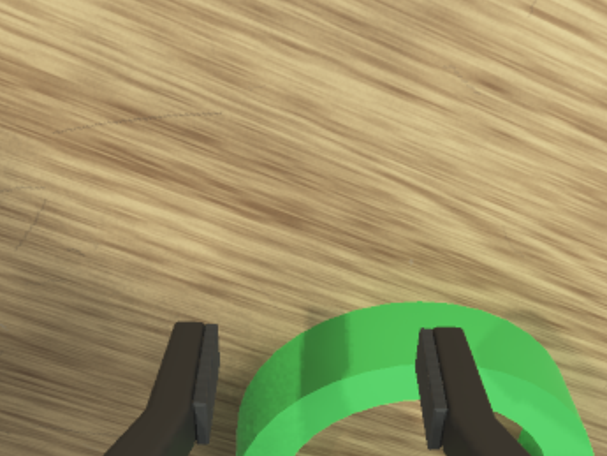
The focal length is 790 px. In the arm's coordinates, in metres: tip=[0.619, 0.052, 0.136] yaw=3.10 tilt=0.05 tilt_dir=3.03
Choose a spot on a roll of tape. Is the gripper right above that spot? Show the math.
Roll of tape: at (382, 372)
Where the gripper would land: (307, 214)
Gap right in the image ≈ 0.018 m
Gap up in the image ≈ -0.031 m
Image right, in the arm's axes = (cos(yaw), sin(yaw)) = (cos(3.10), sin(3.10)) = (-0.999, 0.042)
Image up, in the arm's axes = (-sin(yaw), cos(yaw)) = (-0.042, -0.999)
Move = gap right * image right + gap up * image up = 0.018 * (-0.999, 0.042) + (-0.031) * (-0.042, -0.999) = (-0.017, 0.032) m
New position = tip + move = (0.619, 0.052) + (-0.017, 0.032) = (0.602, 0.084) m
Length of the move = sqrt((-0.017)^2 + 0.032^2) = 0.036 m
Lined up (within 0.02 m)? 0.036 >= 0.02, so no
